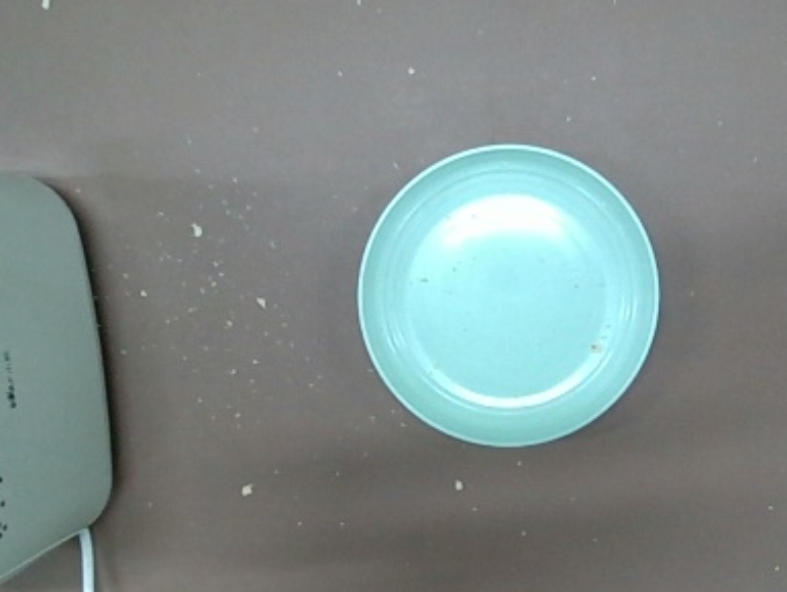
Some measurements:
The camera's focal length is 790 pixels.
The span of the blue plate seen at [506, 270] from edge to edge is 19.6cm.
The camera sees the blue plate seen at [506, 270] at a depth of 53.0cm.
